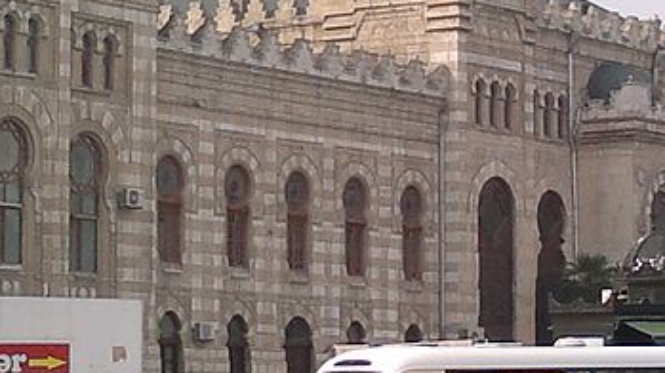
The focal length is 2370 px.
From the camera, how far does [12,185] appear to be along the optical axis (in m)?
42.2

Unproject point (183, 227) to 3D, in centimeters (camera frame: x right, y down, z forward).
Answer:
(-309, 85, 4931)

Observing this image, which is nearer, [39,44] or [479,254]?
[39,44]

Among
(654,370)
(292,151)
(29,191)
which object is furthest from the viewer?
(292,151)

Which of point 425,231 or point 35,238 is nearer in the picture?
point 35,238

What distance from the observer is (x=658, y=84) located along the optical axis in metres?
64.5

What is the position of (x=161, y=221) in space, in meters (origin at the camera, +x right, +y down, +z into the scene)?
(-3.54, 0.73, 49.07)

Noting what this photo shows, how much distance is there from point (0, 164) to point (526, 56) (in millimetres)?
19807

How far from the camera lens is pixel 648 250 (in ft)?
150

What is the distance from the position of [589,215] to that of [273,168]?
11.5 metres

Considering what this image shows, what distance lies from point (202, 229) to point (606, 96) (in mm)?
15066

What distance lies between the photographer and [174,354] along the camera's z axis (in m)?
49.0

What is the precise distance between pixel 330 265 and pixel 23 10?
43.6 feet

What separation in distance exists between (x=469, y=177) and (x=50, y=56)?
16.2m

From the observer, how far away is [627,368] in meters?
34.3

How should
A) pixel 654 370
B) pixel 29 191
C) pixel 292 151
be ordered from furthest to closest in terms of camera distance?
pixel 292 151, pixel 29 191, pixel 654 370

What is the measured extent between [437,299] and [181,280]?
8.88 meters

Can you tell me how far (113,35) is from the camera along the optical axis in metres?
45.0

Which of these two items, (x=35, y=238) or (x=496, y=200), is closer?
(x=35, y=238)

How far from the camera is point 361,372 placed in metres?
31.4

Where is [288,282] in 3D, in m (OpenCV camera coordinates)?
(-0.96, 2.12, 52.21)

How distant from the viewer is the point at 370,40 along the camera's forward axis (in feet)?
190

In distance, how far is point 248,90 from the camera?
2012 inches
